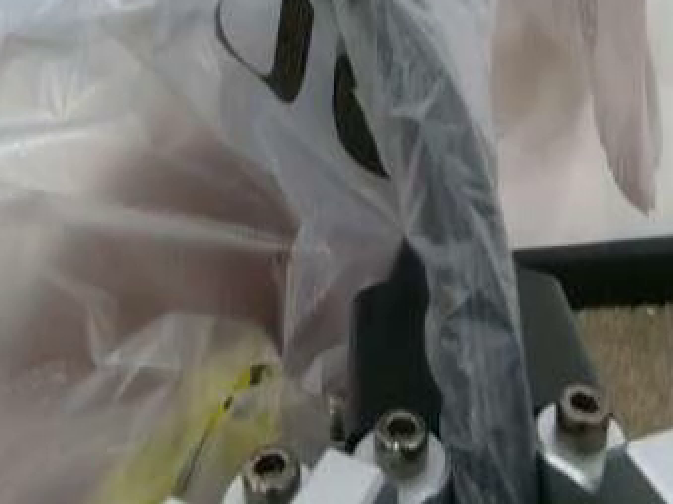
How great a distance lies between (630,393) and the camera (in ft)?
1.504

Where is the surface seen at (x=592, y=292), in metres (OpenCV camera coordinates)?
(0.200, 0.024, 0.494)

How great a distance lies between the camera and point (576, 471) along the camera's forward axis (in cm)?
8.6

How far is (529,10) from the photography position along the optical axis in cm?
35.9

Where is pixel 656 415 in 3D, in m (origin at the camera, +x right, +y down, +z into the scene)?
(0.227, 0.087, 0.444)

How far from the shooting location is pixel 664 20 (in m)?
0.372

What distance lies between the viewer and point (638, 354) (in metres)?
0.473

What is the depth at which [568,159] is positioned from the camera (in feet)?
1.389

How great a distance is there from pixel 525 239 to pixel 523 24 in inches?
5.78

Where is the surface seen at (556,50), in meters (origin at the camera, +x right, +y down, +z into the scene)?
(0.129, -0.088, 0.371)

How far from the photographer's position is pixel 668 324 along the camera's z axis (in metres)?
0.479

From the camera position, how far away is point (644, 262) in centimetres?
47.1

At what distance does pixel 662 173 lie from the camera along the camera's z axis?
43.0cm
